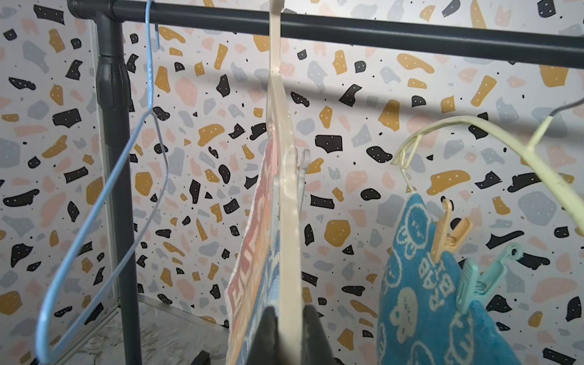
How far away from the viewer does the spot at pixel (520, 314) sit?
About 0.599 metres.
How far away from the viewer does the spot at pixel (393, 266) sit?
About 0.208 metres.
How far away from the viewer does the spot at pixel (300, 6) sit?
About 0.530 metres.
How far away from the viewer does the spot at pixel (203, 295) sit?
About 0.825 metres.
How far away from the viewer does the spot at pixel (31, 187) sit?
About 0.600 metres.
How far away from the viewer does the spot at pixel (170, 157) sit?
About 0.711 metres.
